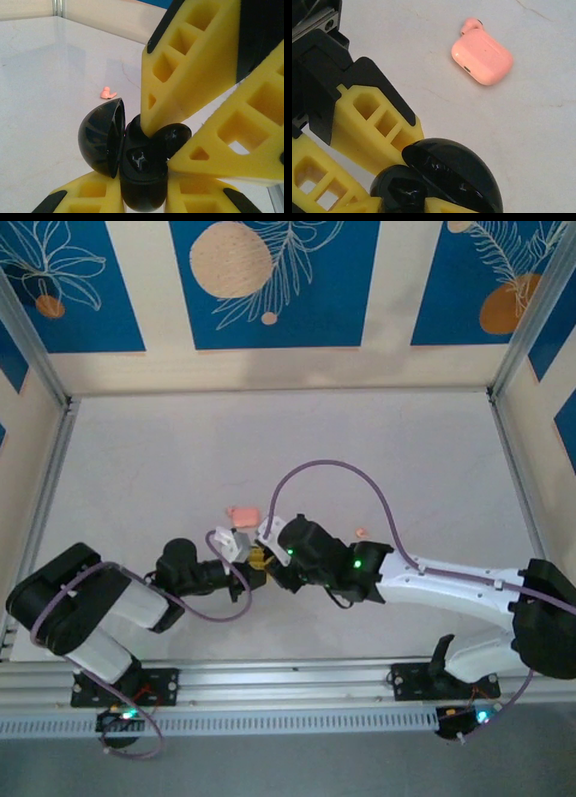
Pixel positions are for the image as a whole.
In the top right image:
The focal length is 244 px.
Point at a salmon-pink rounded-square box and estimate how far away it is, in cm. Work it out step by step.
Pixel: (482, 59)
Opposite edges: (460, 34), (503, 77)
Span in the image = √((503 − 460)² + (77 − 34)²) = 61 px
Actual span ≈ 6.2 cm
Depth = focal length × actual span / span in the image = 244 × 6.2 / 61 = 24.8 cm
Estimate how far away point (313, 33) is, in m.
0.095
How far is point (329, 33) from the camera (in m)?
0.123
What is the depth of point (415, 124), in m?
0.113
